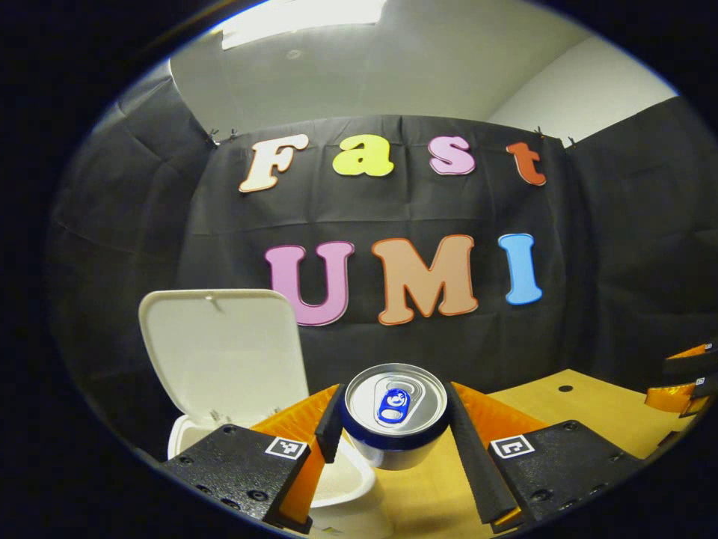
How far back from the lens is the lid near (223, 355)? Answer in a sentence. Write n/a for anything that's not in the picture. The depth of the lid near (223, 355) is 22.9 centimeters.
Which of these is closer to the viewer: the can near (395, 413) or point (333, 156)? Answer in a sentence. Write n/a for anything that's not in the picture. Looking at the can near (395, 413) and point (333, 156), what sits nearer the lens is the can near (395, 413).
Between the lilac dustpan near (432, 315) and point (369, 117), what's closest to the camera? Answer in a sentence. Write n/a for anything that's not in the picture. n/a
